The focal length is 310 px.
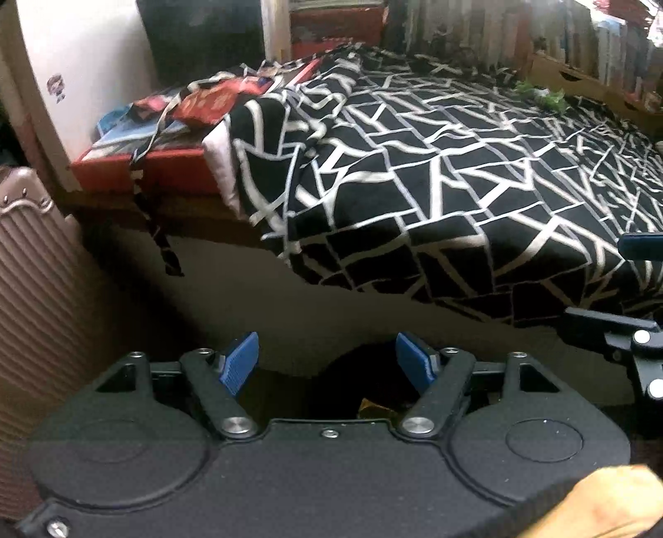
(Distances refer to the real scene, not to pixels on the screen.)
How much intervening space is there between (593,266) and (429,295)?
0.613 ft

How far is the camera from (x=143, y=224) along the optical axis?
0.36 m

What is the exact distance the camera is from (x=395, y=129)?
1.225ft

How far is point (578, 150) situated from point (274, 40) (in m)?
0.62

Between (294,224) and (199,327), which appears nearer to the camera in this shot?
(294,224)

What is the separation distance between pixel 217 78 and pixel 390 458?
1.429 ft

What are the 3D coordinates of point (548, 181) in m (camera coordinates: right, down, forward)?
(0.267, -0.098, 0.301)

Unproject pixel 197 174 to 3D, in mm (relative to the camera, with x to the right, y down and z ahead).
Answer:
(-131, -87, 280)

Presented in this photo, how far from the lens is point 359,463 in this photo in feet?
0.16

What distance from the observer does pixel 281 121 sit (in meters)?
0.29

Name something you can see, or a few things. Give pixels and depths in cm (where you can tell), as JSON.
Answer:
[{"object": "pink suitcase", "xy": [37, 257]}, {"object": "bed", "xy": [455, 174], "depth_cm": 30.5}]

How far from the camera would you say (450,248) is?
25.9 centimetres

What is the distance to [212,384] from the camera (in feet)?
0.26

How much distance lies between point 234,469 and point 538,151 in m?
0.48

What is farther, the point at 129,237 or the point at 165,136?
the point at 129,237

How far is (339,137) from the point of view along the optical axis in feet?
1.17

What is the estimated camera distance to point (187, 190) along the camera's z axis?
29.8 cm

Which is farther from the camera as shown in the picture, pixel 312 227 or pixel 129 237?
pixel 129 237
